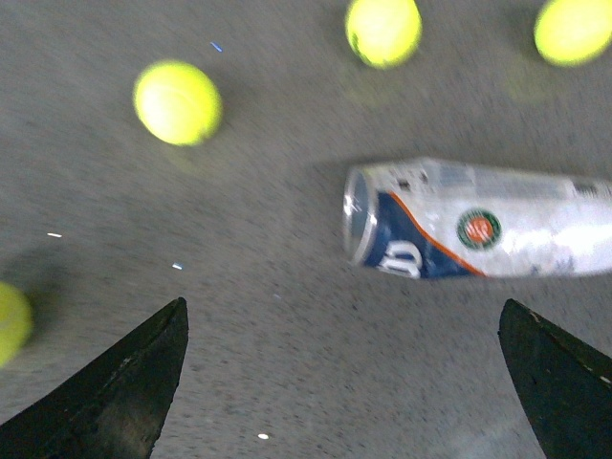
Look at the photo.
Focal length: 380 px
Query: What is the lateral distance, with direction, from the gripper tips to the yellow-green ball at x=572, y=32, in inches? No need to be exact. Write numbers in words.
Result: Eight inches right
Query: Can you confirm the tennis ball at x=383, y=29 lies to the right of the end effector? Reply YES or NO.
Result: YES
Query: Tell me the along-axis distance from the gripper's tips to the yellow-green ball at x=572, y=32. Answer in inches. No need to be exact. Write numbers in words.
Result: Eleven inches
